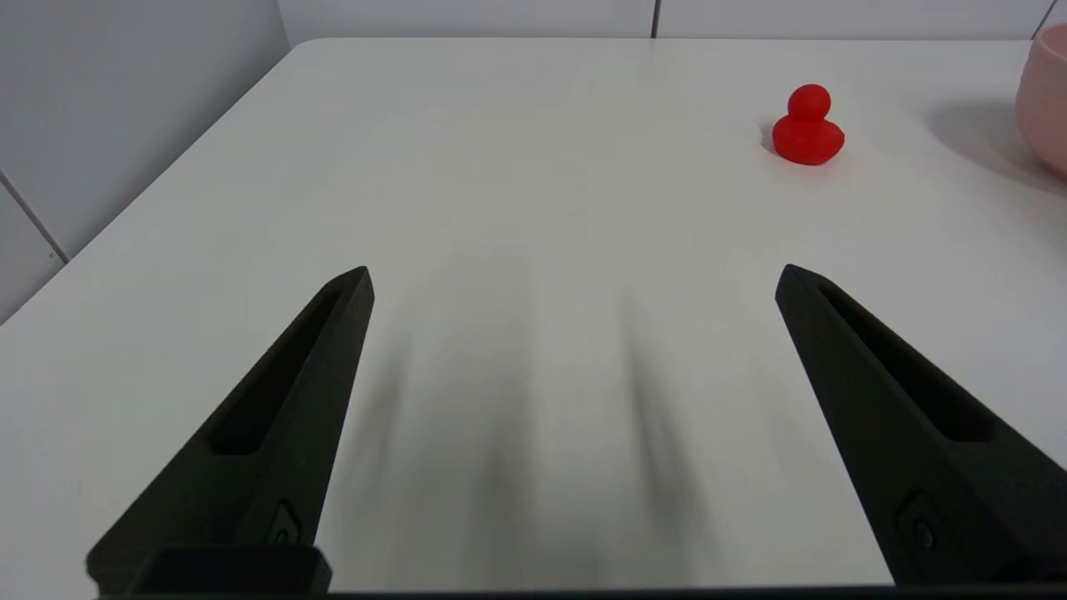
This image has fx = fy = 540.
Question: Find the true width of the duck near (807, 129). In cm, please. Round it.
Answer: 4 centimetres

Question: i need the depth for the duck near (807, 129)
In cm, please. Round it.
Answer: 36 centimetres

